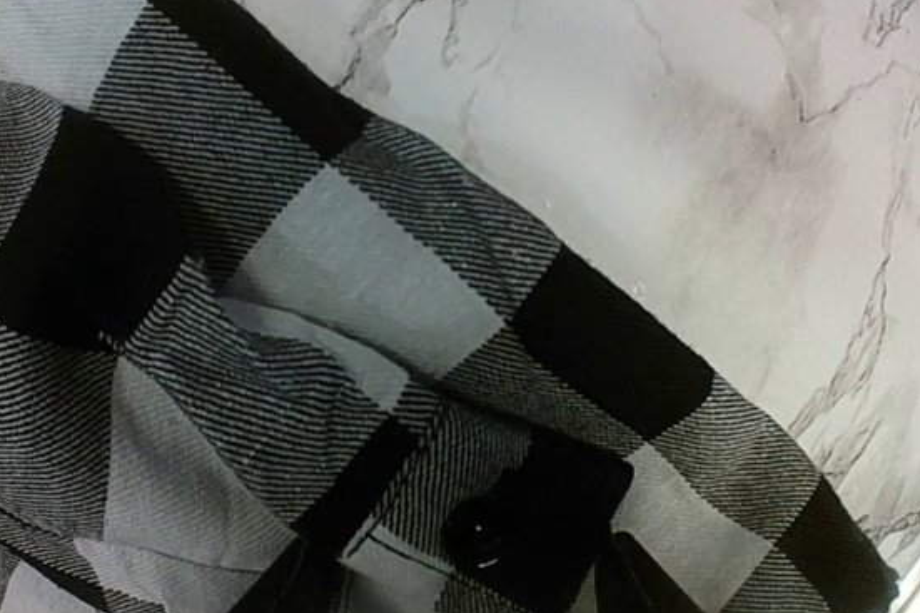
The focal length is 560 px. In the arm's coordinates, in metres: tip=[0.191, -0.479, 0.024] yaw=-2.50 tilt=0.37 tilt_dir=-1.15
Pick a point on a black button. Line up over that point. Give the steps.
Black button: pixel (478, 526)
Where the gripper would land: (463, 564)
Error right in the image ~ 0.001 m
Error up in the image ~ 0.015 m
Image right, in the arm's axes = (cos(yaw), sin(yaw)) = (cos(-2.50), sin(-2.50)) = (-0.801, -0.598)
Image up, in the arm's axes = (-sin(yaw), cos(yaw)) = (0.598, -0.801)
Move = error right * image right + error up * image up = 0.001 * (-0.801, -0.598) + 0.015 * (0.598, -0.801) = (0.008, -0.013) m
New position = tip + move = (0.191, -0.479) + (0.008, -0.013) = (0.199, -0.492) m
Length of the move = sqrt(0.008**2 + (-0.013)**2) = 0.015 m
Lined up already (within 0.02 m)? 0.015 < 0.02, so yes
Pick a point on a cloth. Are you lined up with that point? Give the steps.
Cloth: pixel (271, 390)
Where the gripper would land: (463, 564)
Error right in the image ~ -0.027 m
Error up in the image ~ 0.039 m
Image right, in the arm's axes = (cos(yaw), sin(yaw)) = (cos(-2.50), sin(-2.50)) = (-0.801, -0.598)
Image up, in the arm's axes = (-sin(yaw), cos(yaw)) = (0.598, -0.801)
Move = error right * image right + error up * image up = -0.027 * (-0.801, -0.598) + 0.039 * (0.598, -0.801) = (0.045, -0.015) m
New position = tip + move = (0.191, -0.479) + (0.045, -0.015) = (0.236, -0.494) m
Length of the move = sqrt(0.045**2 + (-0.015)**2) = 0.047 m
Lined up (within 0.02 m)? 0.047 >= 0.02, so no
